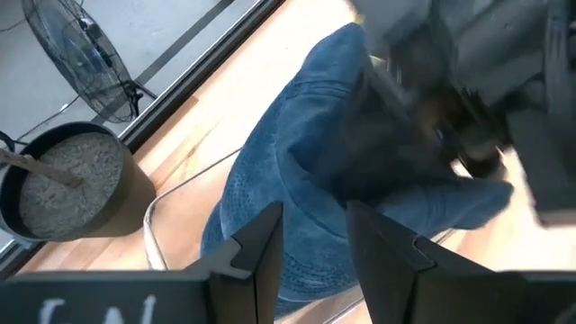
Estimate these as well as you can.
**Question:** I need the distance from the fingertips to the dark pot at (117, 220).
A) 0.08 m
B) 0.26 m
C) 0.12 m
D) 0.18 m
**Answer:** B

